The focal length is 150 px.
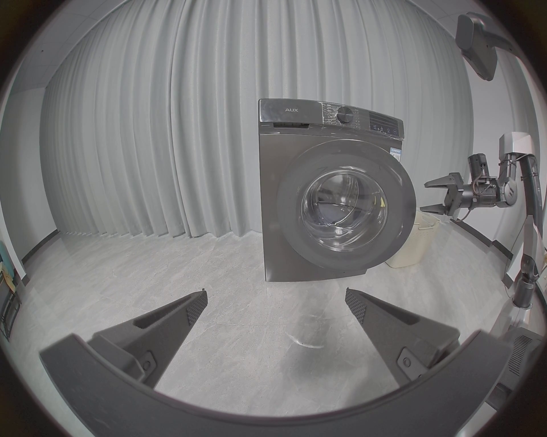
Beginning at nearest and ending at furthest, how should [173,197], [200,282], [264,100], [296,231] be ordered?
[264,100], [296,231], [200,282], [173,197]

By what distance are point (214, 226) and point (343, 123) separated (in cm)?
108.9

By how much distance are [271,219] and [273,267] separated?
0.891 feet

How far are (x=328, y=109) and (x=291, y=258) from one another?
2.095 feet

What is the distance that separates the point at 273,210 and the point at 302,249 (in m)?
0.197

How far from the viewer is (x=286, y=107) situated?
0.416 m

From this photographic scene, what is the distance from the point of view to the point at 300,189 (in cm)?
50.1

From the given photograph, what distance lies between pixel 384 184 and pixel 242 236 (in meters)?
1.059

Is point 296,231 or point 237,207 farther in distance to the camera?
point 237,207

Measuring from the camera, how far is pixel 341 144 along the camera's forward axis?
14.86 inches

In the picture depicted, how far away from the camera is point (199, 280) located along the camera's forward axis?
779 millimetres

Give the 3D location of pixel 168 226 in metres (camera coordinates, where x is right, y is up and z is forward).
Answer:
(-0.904, -0.074, 1.119)

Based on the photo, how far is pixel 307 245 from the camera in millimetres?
585

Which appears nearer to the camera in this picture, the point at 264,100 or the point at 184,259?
the point at 264,100

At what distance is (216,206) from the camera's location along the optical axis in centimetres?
109.9

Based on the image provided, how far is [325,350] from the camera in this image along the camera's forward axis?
44.1 centimetres

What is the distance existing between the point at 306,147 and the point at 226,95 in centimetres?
72.6

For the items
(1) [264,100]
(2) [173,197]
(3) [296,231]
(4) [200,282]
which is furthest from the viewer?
(2) [173,197]

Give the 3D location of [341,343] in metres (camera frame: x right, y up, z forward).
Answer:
(0.280, -0.512, 0.458)

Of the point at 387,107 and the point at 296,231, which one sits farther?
the point at 387,107

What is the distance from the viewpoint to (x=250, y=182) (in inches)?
42.01

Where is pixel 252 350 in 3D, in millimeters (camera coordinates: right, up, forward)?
(-80, -517, 455)

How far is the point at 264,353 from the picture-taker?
17.51 inches
